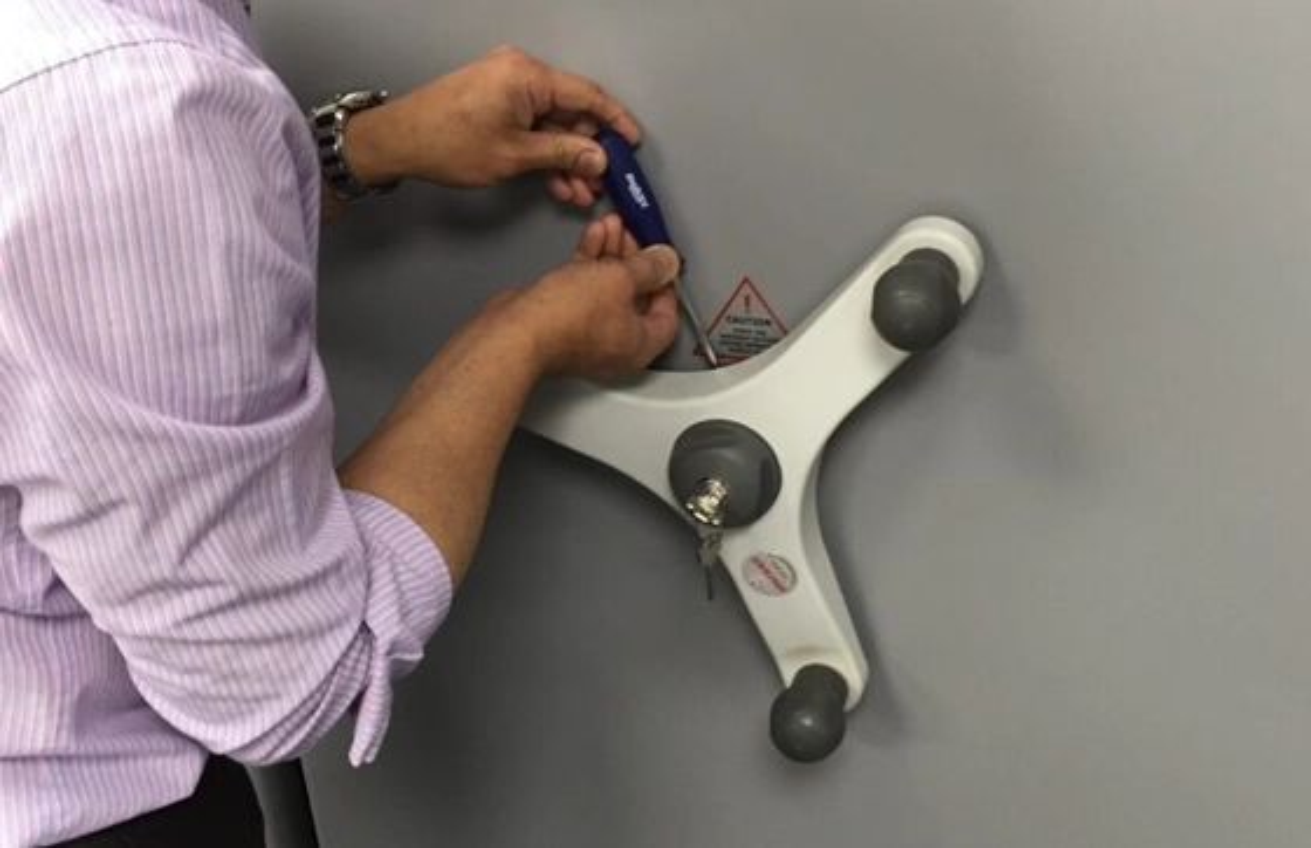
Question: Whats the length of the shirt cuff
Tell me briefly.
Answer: 0.14 m, roughly.

